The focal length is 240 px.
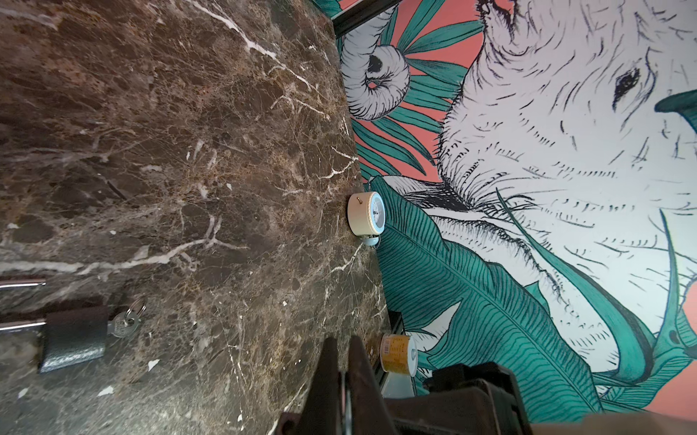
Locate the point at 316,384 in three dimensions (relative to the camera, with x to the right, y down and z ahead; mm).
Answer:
(-7, 47, 70)

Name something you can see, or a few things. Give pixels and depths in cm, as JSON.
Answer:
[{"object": "key", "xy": [120, 325], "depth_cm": 17.9}]

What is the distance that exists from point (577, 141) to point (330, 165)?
0.456 meters

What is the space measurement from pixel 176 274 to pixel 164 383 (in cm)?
8.2

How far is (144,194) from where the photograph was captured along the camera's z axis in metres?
0.207

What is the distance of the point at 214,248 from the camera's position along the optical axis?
0.253m

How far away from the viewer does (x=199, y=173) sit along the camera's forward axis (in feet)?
0.821

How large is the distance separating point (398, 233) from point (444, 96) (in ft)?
1.048

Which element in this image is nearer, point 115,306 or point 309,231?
point 115,306

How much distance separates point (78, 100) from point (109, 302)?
0.141m

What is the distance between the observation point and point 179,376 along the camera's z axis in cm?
21.1

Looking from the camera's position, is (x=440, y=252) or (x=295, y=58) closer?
(x=295, y=58)

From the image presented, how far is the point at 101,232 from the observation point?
0.181 m

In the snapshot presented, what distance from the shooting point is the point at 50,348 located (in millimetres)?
146

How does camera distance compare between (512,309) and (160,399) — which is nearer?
(160,399)

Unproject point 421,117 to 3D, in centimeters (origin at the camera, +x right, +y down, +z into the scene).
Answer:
(18.8, -20.2, 57.2)

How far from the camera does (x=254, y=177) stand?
0.309 meters

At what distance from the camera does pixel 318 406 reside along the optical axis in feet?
0.205
